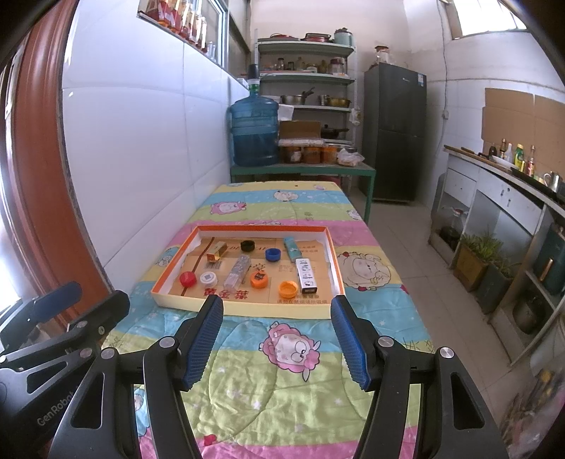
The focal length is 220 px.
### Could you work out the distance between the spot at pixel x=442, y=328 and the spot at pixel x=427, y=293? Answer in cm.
24.9 centimeters.

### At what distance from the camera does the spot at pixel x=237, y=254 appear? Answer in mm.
435 millimeters.

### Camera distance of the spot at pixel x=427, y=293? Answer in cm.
98.7 centimeters.

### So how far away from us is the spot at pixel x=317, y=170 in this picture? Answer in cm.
111.3 centimeters.

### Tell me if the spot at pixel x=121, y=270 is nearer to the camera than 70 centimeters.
Yes.

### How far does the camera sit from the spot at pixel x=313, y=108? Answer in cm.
188.9 centimeters.

